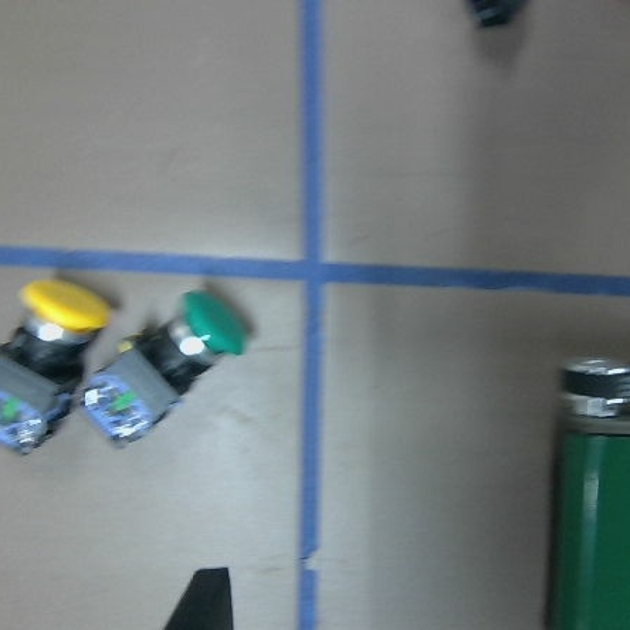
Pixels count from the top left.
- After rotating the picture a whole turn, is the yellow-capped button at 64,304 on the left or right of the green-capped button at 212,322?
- Left.
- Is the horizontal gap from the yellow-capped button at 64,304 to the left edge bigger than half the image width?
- No.
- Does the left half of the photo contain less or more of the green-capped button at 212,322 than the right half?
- More.
